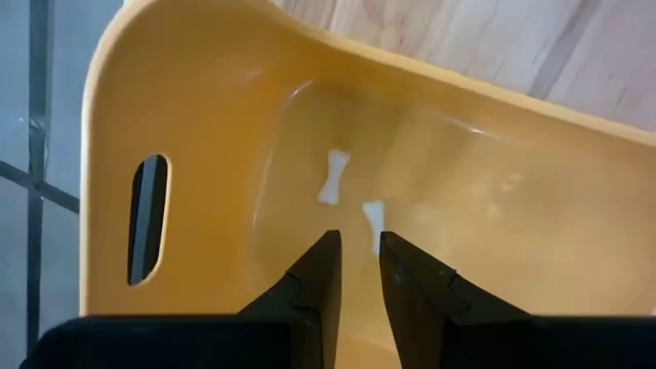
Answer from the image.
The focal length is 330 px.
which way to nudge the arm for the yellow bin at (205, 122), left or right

left

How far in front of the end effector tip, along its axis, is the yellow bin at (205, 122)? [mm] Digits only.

12

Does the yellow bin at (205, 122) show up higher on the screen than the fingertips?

yes

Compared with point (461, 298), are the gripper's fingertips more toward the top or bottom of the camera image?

top

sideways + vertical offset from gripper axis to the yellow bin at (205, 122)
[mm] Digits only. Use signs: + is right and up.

(-51, 38)

